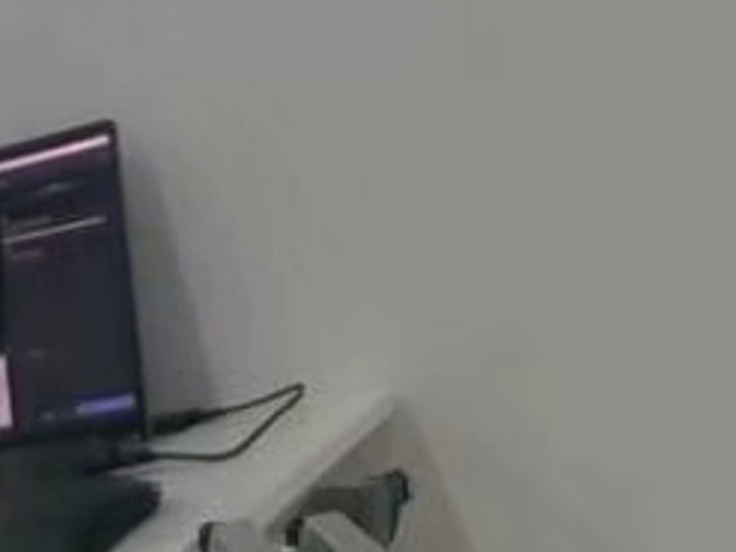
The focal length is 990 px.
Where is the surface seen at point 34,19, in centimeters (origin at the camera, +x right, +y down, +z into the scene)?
(-27.5, -21.7, 89.4)

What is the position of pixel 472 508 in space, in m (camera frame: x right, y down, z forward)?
(0.085, 0.185, 0.784)

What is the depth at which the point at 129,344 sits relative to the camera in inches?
32.62

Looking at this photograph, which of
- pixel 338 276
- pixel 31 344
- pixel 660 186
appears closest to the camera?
pixel 660 186

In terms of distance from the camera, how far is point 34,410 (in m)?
0.863

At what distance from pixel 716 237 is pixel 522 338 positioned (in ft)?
0.547

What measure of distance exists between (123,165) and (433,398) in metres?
0.328

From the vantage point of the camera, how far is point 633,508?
2.394ft

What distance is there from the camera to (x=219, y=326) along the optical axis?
33.76 inches

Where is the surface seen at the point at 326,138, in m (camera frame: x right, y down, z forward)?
(-0.029, -0.108, 0.797)

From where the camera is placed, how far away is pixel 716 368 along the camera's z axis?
0.690 meters

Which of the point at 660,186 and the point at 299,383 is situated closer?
the point at 660,186

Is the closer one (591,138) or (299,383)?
(591,138)

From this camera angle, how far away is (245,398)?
85.5cm

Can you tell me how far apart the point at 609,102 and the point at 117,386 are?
444 mm

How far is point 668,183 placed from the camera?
2.260 ft

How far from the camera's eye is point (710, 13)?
2.175ft

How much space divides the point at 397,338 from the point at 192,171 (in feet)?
0.727

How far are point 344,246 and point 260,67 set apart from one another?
6.19 inches

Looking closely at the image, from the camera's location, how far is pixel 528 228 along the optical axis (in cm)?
73.7

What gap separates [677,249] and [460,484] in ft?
0.842

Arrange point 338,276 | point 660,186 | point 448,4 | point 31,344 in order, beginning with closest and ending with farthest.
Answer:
1. point 660,186
2. point 448,4
3. point 338,276
4. point 31,344

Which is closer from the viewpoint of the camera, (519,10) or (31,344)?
(519,10)
